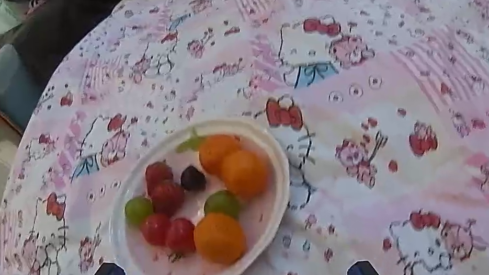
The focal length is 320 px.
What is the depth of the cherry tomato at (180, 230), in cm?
30.2
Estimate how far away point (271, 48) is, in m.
0.400
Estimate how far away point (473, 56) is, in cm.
24.2
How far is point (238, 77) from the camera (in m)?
0.394
